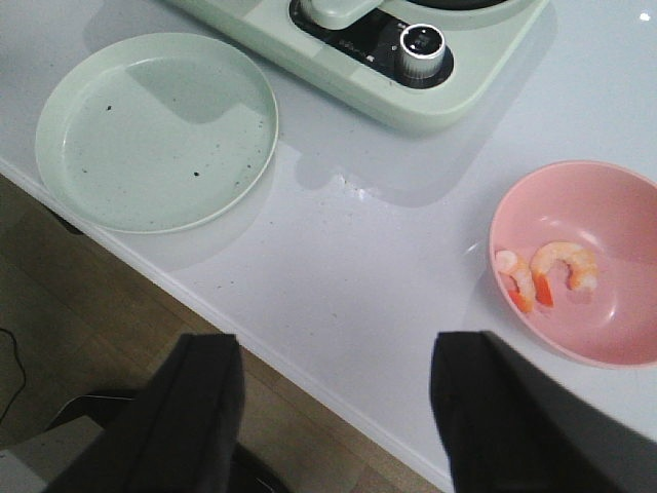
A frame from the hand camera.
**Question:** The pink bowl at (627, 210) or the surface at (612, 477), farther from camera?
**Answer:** The pink bowl at (627, 210) is deeper.

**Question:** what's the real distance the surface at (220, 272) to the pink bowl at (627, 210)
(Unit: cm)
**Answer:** approx 28.7 cm

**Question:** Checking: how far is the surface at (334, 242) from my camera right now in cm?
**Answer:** I'd estimate 38.0 cm.

